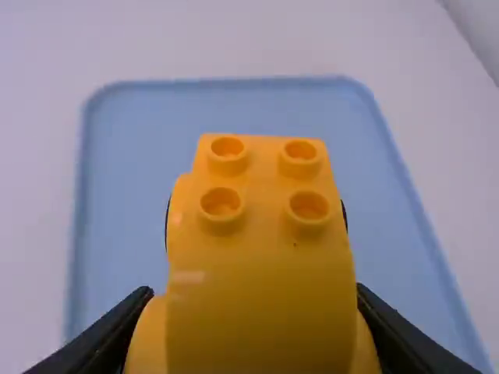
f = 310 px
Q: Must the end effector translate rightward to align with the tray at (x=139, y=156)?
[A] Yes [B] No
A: B
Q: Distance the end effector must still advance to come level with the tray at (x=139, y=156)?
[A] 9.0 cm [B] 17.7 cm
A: B
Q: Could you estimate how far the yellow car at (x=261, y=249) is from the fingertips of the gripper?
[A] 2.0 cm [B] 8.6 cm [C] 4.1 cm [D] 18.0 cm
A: C
